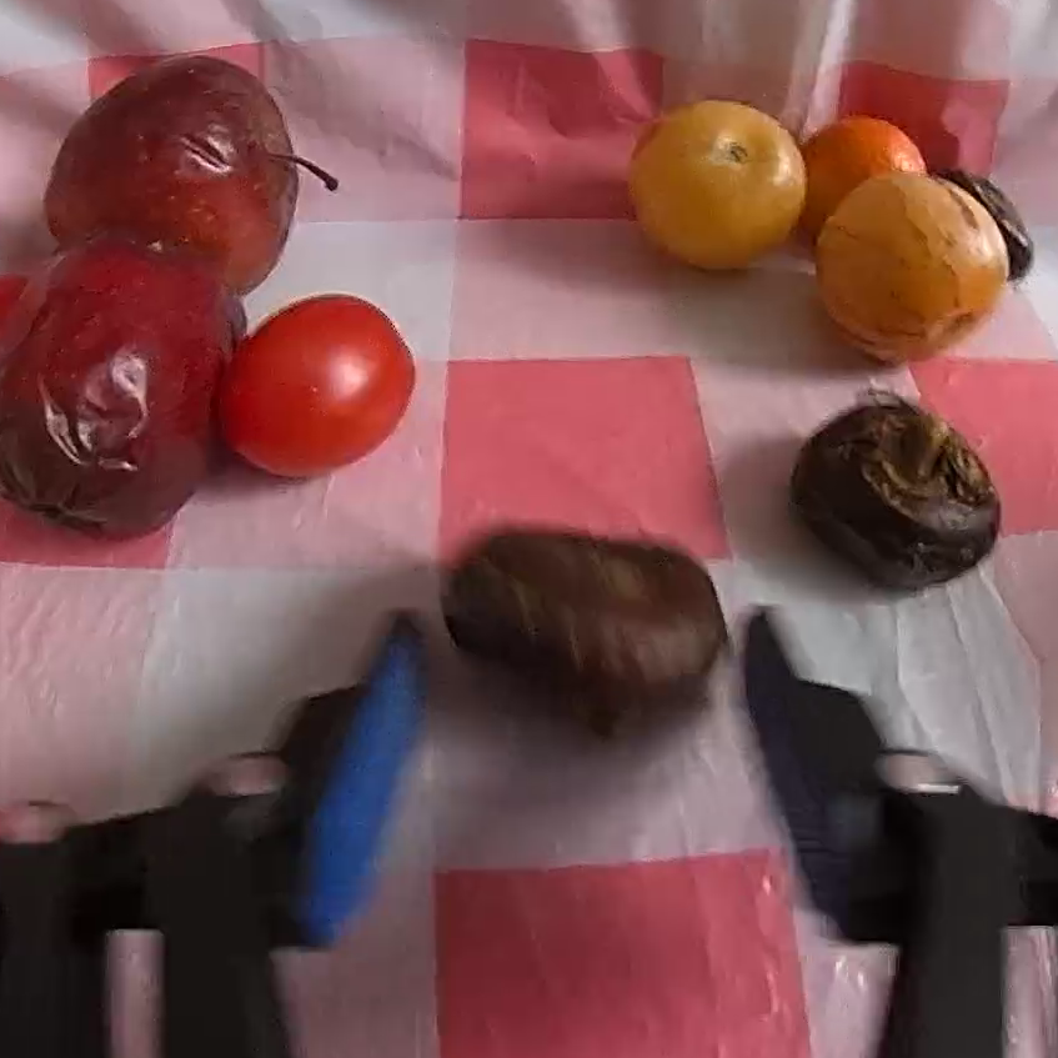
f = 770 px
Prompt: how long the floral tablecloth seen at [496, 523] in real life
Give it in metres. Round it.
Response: no floral tablecloth in this image

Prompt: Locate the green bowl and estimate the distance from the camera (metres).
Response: no green bowl visible

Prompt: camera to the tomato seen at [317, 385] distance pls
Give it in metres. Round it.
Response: 0.14

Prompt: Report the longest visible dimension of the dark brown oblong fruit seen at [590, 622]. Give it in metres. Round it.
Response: 0.04

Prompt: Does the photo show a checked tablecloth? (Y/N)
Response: Y

